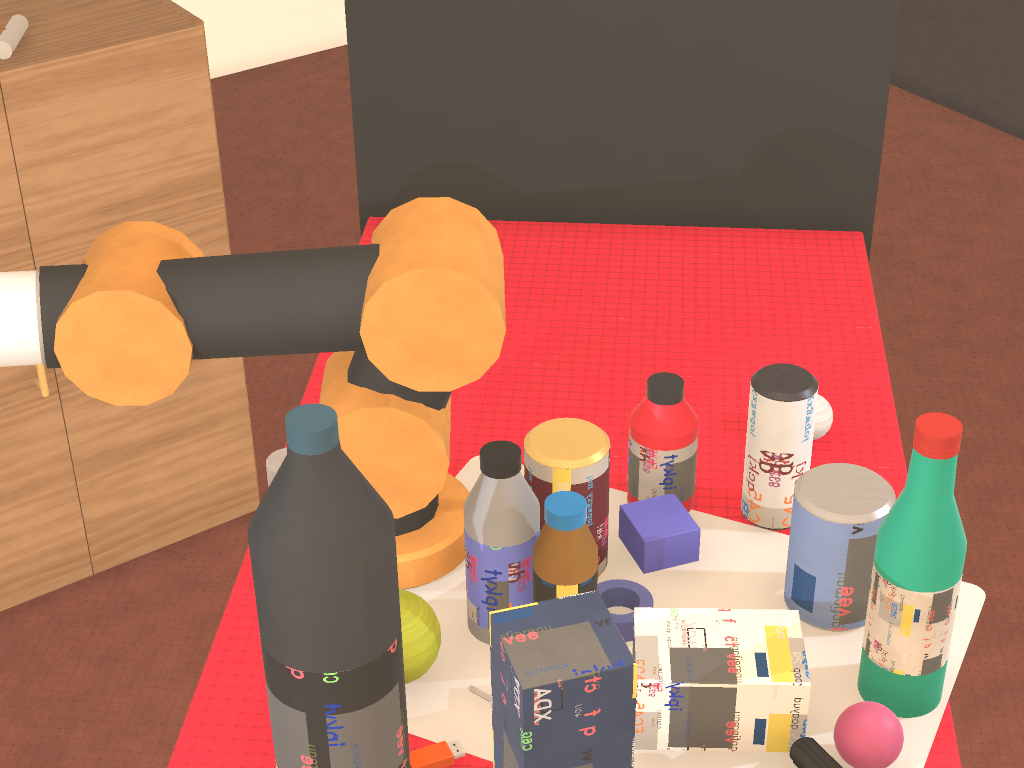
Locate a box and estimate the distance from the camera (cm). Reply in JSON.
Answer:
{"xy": [719, 679], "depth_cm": 112.3}

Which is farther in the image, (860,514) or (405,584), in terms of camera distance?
(405,584)

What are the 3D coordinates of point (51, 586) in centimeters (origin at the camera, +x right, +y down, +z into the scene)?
(-76.8, 33.8, 276.4)

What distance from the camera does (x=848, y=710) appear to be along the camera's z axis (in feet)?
3.70

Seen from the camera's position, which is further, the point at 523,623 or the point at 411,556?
the point at 411,556

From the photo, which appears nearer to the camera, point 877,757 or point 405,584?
point 877,757

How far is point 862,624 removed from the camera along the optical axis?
49.40 inches

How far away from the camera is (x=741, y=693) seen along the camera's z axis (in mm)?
1124

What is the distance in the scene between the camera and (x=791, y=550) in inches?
49.23

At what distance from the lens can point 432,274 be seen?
1.16m

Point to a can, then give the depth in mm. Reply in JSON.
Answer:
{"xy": [834, 544], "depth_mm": 1210}

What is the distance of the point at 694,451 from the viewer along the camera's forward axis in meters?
1.36

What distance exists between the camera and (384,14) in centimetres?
172.8

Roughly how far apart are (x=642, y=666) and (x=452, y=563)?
233mm

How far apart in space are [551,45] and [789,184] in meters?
0.30

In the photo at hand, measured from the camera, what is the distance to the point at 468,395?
1.54 metres

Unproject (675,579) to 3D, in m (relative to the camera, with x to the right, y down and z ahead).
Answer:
(0.130, 0.155, 1.313)

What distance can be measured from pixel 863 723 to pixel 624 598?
233 mm

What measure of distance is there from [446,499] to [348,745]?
1.128ft
